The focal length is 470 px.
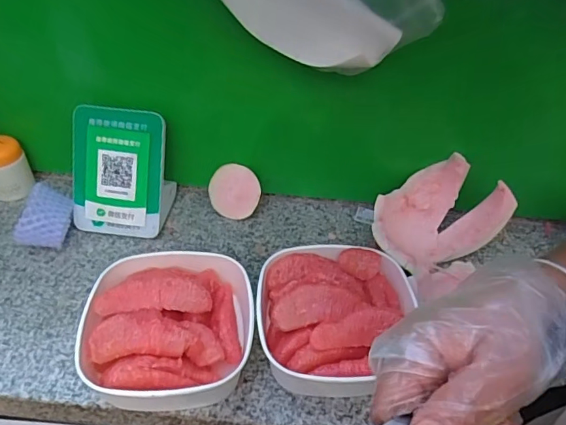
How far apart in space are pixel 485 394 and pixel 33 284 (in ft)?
1.671

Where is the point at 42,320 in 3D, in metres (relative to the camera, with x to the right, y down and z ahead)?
(-0.264, 0.118, 0.512)

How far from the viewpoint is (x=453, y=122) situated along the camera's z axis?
2.082ft

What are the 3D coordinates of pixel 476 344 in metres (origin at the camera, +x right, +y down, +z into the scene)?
(0.092, 0.063, 0.221)

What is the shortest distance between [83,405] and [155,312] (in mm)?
112

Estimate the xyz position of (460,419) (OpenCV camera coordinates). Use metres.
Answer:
(0.079, 0.092, 0.208)

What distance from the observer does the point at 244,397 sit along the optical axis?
461 mm

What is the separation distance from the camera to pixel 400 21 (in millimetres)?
460

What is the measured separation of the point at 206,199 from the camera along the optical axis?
656 millimetres

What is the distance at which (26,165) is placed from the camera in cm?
63.0

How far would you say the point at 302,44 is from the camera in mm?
482

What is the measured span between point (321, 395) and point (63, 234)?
358 mm

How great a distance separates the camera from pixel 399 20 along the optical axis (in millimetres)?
459

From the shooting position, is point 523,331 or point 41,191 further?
point 41,191

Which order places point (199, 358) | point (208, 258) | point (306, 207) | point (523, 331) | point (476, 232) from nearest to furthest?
1. point (523, 331)
2. point (199, 358)
3. point (208, 258)
4. point (476, 232)
5. point (306, 207)

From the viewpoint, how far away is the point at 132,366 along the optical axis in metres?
0.414

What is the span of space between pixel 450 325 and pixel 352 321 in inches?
9.22

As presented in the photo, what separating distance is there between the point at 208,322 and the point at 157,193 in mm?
200

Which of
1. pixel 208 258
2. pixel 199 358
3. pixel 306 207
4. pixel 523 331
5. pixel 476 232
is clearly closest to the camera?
pixel 523 331

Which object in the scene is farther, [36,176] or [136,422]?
[36,176]

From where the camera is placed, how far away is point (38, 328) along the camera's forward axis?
19.85 inches

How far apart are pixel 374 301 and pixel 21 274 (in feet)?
1.354
